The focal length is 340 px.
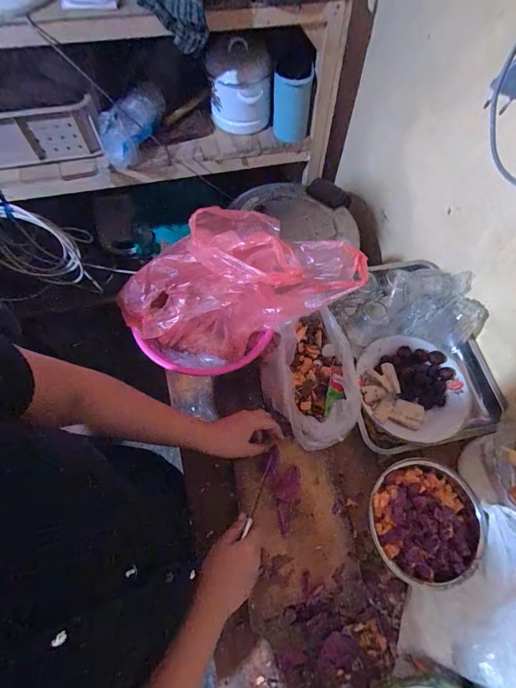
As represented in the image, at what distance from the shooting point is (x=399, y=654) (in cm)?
48.9

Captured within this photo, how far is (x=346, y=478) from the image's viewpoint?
59.5cm

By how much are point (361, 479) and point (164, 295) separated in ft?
1.53

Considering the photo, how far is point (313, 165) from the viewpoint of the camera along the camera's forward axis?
3.855 feet

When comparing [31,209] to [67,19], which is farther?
[31,209]

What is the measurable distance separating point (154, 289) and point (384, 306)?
43.2 cm

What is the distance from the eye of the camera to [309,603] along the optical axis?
508 mm

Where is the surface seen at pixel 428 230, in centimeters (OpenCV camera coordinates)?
(40.7, -27.0, 79.7)

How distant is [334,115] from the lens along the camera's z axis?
42.35 inches

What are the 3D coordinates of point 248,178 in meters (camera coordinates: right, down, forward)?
(-0.031, -0.556, 1.149)

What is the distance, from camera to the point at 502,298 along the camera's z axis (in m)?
0.61

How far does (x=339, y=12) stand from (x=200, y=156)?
0.49 m

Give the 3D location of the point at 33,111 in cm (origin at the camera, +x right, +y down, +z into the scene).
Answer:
(-57.5, -59.9, 90.5)

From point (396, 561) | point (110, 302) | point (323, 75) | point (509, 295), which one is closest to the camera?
point (396, 561)

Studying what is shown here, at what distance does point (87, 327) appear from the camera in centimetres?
141.8

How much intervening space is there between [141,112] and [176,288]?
72.4 cm

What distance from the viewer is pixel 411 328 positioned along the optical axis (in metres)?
0.67

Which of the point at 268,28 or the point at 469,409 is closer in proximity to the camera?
the point at 469,409

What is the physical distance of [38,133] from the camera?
961mm

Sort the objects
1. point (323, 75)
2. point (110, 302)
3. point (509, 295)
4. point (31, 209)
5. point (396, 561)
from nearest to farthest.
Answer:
1. point (396, 561)
2. point (509, 295)
3. point (323, 75)
4. point (31, 209)
5. point (110, 302)

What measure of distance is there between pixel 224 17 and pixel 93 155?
0.48m

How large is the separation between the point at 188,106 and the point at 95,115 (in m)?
0.32

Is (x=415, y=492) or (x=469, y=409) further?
(x=469, y=409)
